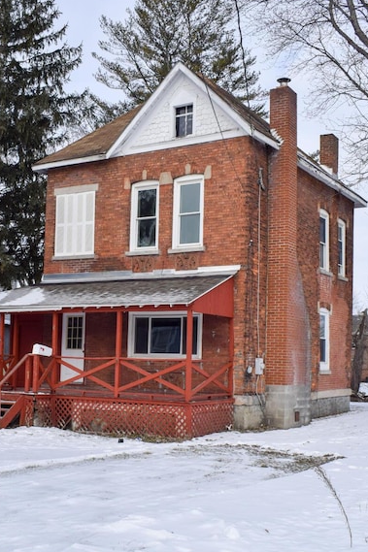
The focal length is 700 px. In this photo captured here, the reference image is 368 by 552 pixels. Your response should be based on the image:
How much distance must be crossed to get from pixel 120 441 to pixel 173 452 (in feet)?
6.75

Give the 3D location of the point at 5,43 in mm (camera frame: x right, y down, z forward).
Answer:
(-6787, -8819, 26770)

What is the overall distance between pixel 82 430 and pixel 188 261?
5.19 metres

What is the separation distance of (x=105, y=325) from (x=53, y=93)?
11729mm

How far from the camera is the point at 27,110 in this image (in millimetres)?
25628

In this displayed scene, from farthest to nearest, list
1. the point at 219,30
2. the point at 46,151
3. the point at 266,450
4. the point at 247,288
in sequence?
the point at 219,30
the point at 46,151
the point at 247,288
the point at 266,450

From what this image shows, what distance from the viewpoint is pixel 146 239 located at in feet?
63.2

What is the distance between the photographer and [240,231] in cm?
1765

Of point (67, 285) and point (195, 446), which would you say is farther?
point (67, 285)

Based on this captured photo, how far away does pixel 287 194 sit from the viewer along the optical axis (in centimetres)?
1855

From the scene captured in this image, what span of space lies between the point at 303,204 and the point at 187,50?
59.6ft

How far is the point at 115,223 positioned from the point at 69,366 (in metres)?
4.70

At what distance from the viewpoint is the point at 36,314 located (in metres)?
20.7

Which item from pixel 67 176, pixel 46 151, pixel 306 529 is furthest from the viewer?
pixel 46 151

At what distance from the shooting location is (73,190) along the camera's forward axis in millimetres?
20749

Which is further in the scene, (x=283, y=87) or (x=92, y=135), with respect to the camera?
(x=92, y=135)

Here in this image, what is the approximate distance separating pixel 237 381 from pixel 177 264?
352 centimetres

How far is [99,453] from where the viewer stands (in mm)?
12781

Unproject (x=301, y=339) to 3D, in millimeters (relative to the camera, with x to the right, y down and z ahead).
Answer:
(3218, 1741, 19286)

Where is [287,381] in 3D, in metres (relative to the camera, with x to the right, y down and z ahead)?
(2.67, 2.73, 17.97)

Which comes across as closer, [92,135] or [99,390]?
[99,390]

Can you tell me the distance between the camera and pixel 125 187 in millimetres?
19701

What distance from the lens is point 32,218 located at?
2614 cm
